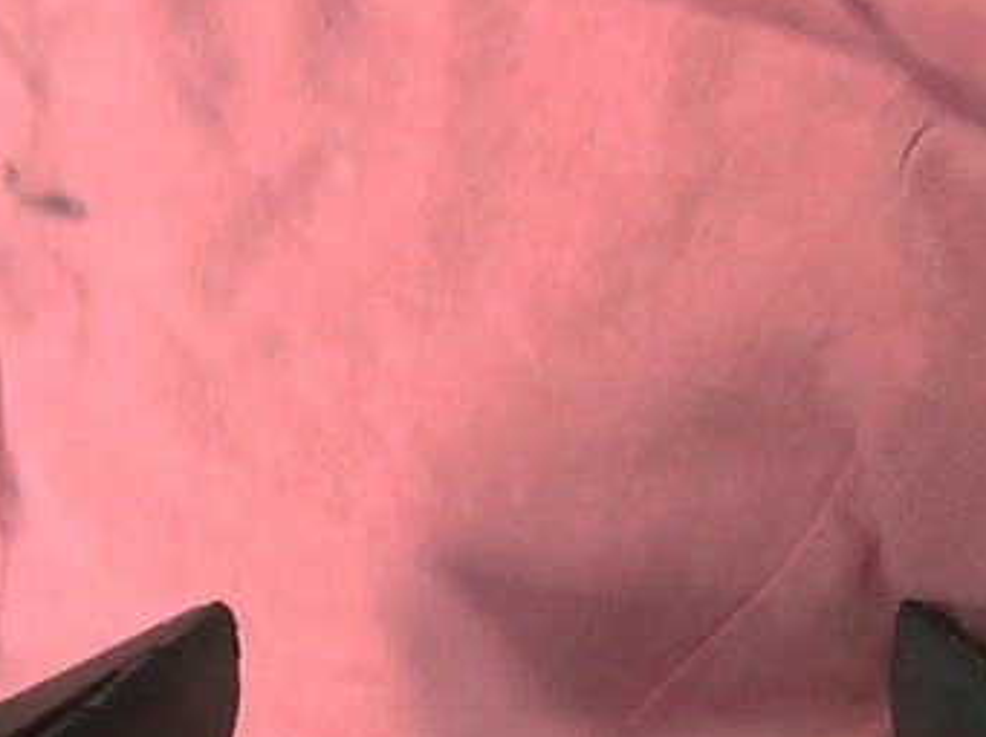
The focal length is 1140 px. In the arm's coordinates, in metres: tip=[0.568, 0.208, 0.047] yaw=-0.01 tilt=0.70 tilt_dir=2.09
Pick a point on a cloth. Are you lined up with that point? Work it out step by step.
Cloth: pixel (553, 252)
Spot straight below the gripper: (621, 579)
Error right in the image ≈ -0.009 m
Error up in the image ≈ 0.048 m
Image right, in the arm's axes = (cos(yaw), sin(yaw)) = (cos(-0.01), sin(-0.01)) = (1.000, -0.010)
Image up, in the arm's axes = (-sin(yaw), cos(yaw)) = (0.010, 1.000)
Move = error right × image right + error up × image up = -0.009 × (1.000, -0.010) + 0.048 × (0.010, 1.000) = (-0.009, 0.048) m
New position = tip + move = (0.568, 0.208) + (-0.009, 0.048) = (0.559, 0.256) m
Length of the move = √((-0.009)² + 0.048²) = 0.049 m
Lined up (within 0.02 m)? 0.049 ≥ 0.02, so no
